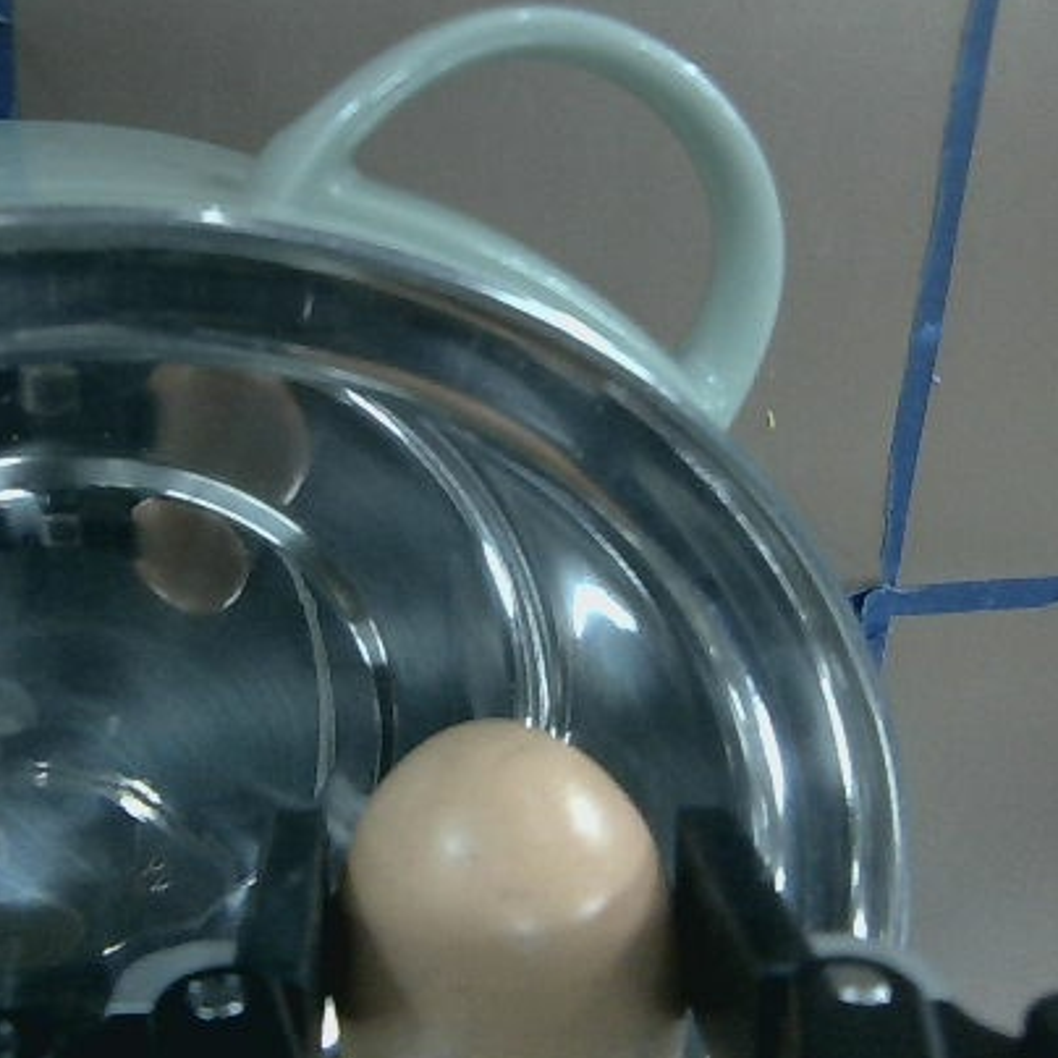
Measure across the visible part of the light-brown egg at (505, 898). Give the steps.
Real size ≈ 3.8 cm
Endpoints: (341, 898), (666, 898)
Size in pixels = 666 - 341 = 325 px
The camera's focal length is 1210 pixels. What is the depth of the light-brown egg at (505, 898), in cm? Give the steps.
Depth = focal length × real size / size in pixels = 1210 × 3.8 / 325 = 14.1 cm
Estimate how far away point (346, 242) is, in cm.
13.0
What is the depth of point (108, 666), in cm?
22.6
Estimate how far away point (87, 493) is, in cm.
21.0
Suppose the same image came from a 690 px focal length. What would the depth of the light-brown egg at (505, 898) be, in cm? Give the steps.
Depth = focal length × real size / size in pixels = 690 × 3.8 / 325 = 8.1 cm
